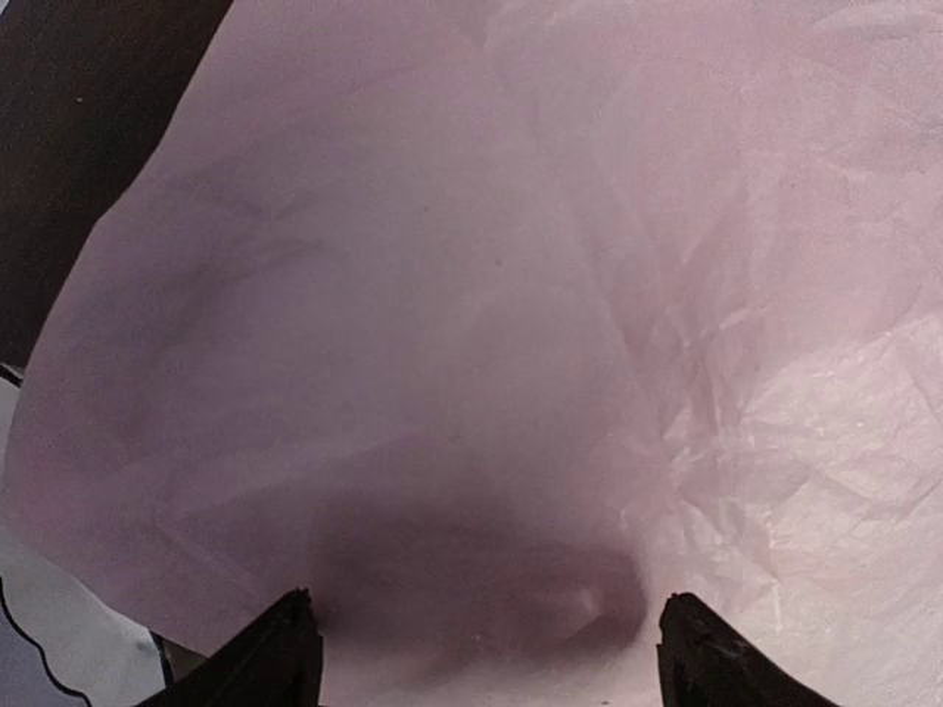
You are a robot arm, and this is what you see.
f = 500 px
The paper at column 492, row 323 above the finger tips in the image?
Yes.
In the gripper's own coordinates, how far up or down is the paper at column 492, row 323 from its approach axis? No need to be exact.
Move 0.05m up.
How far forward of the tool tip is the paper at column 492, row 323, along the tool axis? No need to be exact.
Looks like 0.03m.
